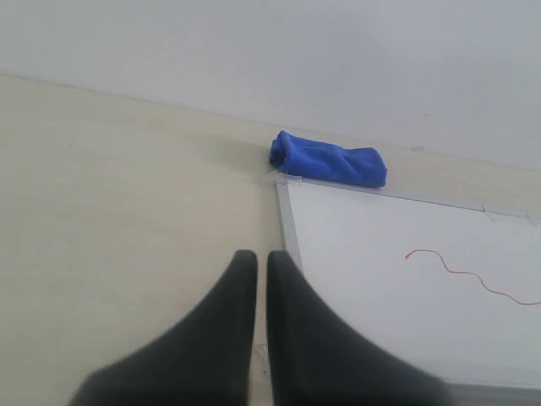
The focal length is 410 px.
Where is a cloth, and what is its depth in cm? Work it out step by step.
Pixel: (329, 159)
Edges: (271, 150), (386, 172)
Size in pixels = √((386 − 271)² + (172 − 150)²) = 117 px
Actual size ≈ 15.7 cm
Distance from the camera = focal length × actual size / size in pixels = 410 × 15.7 / 117 = 55.0 cm
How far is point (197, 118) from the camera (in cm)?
63.3
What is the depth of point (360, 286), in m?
0.403
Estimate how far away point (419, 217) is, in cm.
53.3
